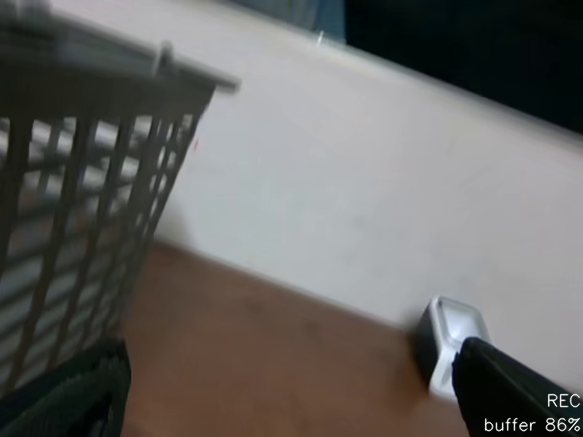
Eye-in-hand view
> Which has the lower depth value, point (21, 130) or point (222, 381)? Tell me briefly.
It looks like point (21, 130) is nearer.
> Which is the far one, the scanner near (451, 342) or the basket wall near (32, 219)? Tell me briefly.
The scanner is the farther one.
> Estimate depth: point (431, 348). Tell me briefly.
Its depth is about 52.5 centimetres.
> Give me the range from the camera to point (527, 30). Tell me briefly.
Point (527, 30) sits about 54.6 centimetres away.
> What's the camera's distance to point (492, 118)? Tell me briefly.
It's roughly 55.5 centimetres from the lens.
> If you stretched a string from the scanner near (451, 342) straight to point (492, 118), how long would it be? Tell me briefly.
Roughly 31.7 centimetres in a straight line.
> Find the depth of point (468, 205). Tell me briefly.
Somewhere near 58.7 centimetres.
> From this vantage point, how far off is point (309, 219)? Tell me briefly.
It's roughly 60.8 centimetres from the lens.
